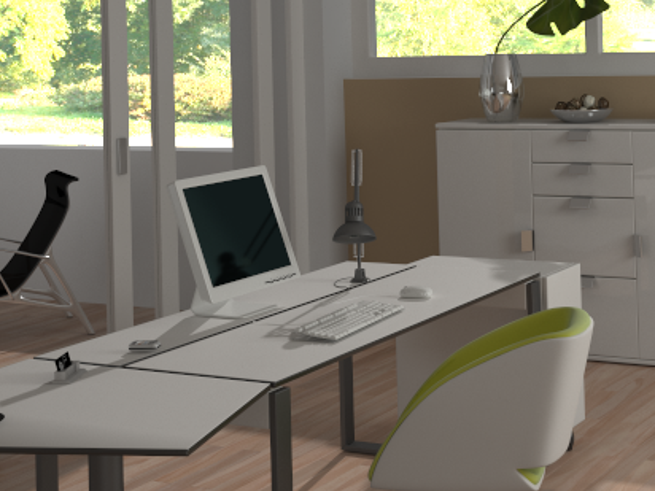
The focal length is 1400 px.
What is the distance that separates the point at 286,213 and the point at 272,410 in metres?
3.78

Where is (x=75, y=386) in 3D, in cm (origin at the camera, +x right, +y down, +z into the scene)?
(-62, 34, 371)

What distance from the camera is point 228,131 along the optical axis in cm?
685

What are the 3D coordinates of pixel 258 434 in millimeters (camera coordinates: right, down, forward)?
(-258, 718, 5747)

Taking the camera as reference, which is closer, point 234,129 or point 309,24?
point 234,129

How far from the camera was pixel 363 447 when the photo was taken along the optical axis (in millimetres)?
5398

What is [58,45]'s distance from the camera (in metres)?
15.0

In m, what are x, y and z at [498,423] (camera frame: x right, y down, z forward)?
(0.42, 0.43, 3.54)

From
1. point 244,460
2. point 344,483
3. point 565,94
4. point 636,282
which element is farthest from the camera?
point 565,94

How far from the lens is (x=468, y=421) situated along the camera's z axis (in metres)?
3.56

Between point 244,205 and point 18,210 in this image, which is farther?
point 18,210

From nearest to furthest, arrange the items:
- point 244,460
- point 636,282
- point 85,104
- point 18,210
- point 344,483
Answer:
point 344,483
point 244,460
point 636,282
point 18,210
point 85,104

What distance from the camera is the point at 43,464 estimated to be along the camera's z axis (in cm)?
412

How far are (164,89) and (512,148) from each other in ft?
5.37

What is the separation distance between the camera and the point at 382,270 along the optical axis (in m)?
5.15

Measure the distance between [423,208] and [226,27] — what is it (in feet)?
4.69

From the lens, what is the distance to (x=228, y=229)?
4466 millimetres

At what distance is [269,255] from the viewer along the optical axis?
459cm

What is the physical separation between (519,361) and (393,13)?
418 cm

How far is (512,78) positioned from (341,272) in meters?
1.92

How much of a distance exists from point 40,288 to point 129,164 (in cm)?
283

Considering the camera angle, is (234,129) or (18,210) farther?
(18,210)

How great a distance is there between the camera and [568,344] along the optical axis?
3.49 metres
